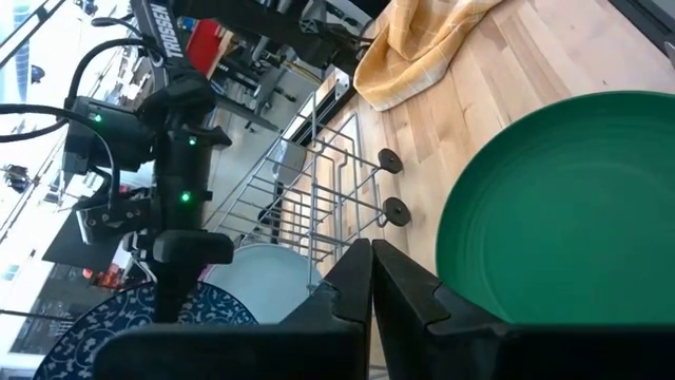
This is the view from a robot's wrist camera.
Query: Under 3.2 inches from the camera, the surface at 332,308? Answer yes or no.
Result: Yes
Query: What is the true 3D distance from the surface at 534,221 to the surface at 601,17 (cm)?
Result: roughly 22.8 centimetres
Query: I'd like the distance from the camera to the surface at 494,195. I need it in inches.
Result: Roughly 14.5 inches from the viewpoint.
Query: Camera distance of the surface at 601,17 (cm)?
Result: About 35.3 centimetres from the camera.
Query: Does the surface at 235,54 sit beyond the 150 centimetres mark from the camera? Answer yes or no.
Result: Yes
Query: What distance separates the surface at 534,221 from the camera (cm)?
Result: Approximately 33.0 centimetres.
